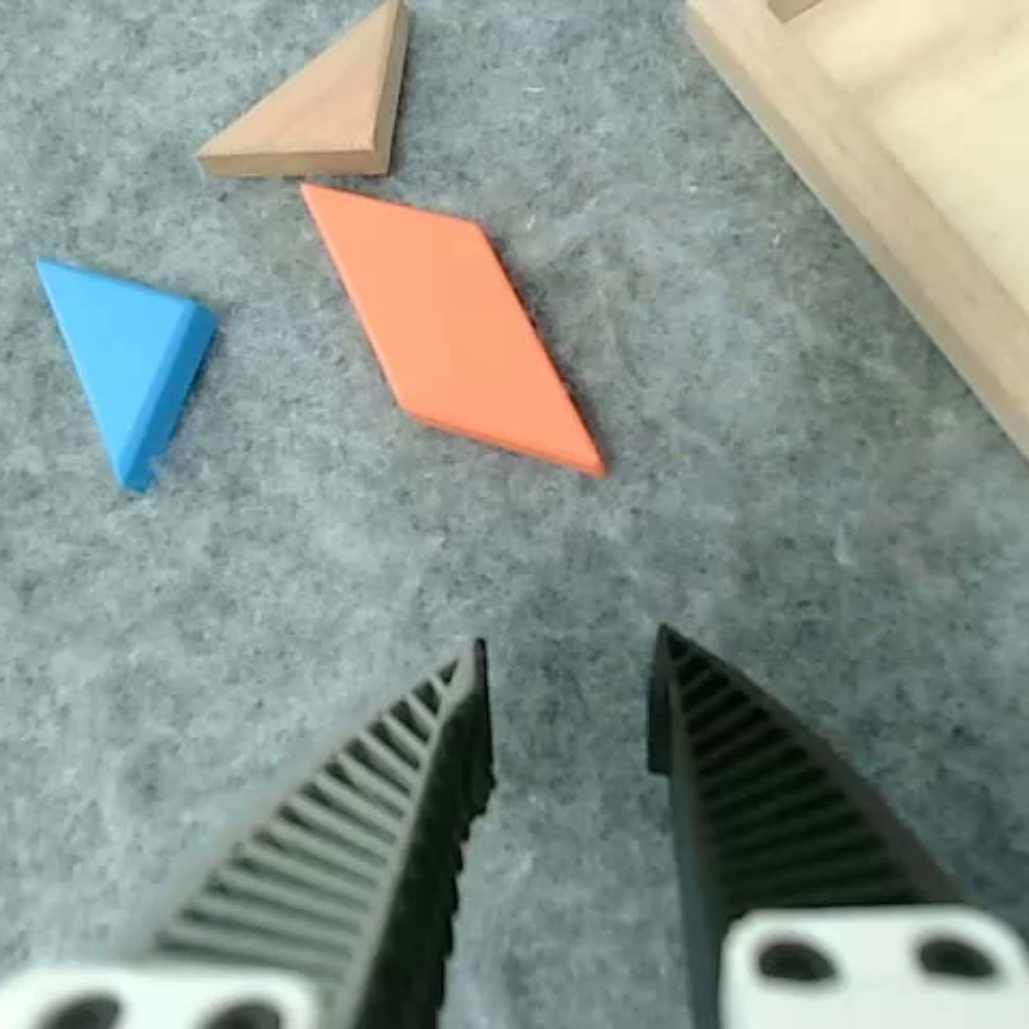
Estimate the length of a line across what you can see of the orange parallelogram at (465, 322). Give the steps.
True size ≈ 2.7 cm
Opposite edges: (382, 366), (517, 295)
Apparent size = √((517 − 382)² + (366 − 295)²) = 153 px
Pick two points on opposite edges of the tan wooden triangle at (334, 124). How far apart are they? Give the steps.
True size ≈ 2.6 cm
Opposite edges: (294, 74), (374, 174)
Apparent size = √((374 − 294)² + (174 − 74)²) = 128 px
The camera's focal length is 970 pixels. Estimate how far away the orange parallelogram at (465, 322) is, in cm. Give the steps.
Depth = focal length × true size ÷ apparent size = 970 × 2.7 ÷ 153 = 17.1 cm
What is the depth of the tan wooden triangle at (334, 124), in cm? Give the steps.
Depth = focal length × true size ÷ apparent size = 970 × 2.6 ÷ 128 = 19.7 cm
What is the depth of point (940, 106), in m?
0.17
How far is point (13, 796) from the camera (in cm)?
17.4
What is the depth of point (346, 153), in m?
0.19
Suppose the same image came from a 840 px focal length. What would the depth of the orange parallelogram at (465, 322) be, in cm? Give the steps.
Depth = focal length × true size ÷ apparent size = 840 × 2.7 ÷ 153 = 14.8 cm
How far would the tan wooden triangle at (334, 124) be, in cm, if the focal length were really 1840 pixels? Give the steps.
Depth = focal length × true size ÷ apparent size = 1840 × 2.6 ÷ 128 = 37.4 cm
